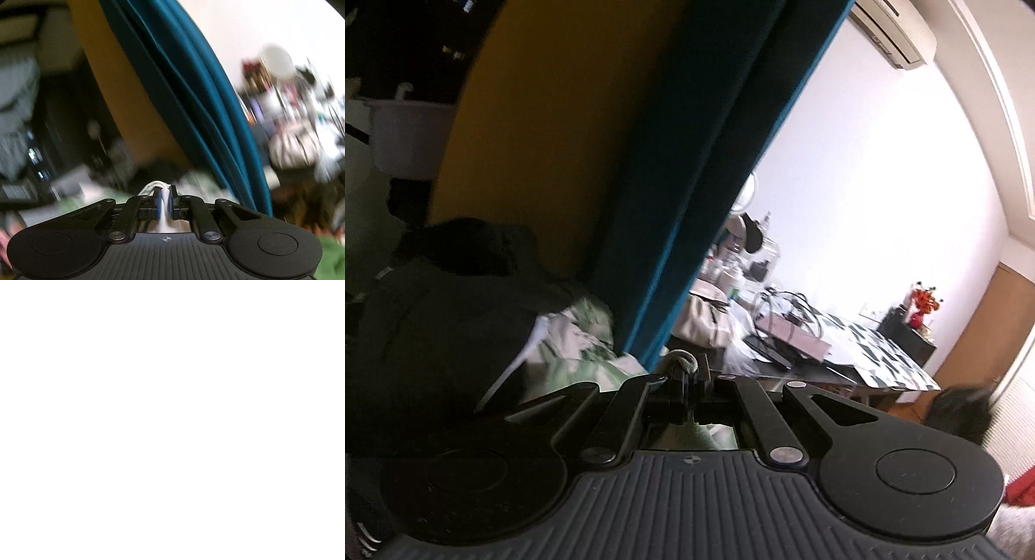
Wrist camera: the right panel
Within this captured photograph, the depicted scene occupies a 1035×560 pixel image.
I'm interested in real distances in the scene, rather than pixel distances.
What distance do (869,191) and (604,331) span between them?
147.0 cm

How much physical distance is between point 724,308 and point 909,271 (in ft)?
5.228

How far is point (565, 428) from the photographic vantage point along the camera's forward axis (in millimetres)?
68

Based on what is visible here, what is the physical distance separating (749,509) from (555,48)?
0.512m

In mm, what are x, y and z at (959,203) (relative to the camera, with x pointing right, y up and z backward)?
(1948, 616, -1639)

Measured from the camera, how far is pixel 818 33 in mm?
281

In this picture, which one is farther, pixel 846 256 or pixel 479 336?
pixel 846 256

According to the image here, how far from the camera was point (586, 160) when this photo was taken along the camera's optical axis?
0.415 m

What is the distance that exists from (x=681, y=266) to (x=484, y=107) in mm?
384

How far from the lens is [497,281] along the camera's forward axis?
1.070 ft

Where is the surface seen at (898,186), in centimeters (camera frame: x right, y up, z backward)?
(113.6, 55.9, -141.0)

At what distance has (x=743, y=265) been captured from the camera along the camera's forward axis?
46.05 inches

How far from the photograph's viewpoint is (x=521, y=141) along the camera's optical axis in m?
0.380

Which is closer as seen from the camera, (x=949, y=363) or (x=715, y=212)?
(x=715, y=212)

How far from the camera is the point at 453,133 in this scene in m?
0.345

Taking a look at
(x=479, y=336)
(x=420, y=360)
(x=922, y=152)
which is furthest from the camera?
(x=922, y=152)

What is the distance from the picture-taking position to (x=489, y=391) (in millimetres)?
237

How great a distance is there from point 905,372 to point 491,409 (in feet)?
6.175

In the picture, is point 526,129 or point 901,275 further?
point 901,275

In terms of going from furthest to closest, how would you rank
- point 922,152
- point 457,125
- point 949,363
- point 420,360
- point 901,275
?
point 949,363 > point 901,275 > point 922,152 > point 457,125 > point 420,360

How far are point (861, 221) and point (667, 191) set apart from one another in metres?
1.382

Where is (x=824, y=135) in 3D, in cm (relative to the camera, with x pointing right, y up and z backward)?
(58.9, 66.3, -118.7)

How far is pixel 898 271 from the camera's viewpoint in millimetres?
1675
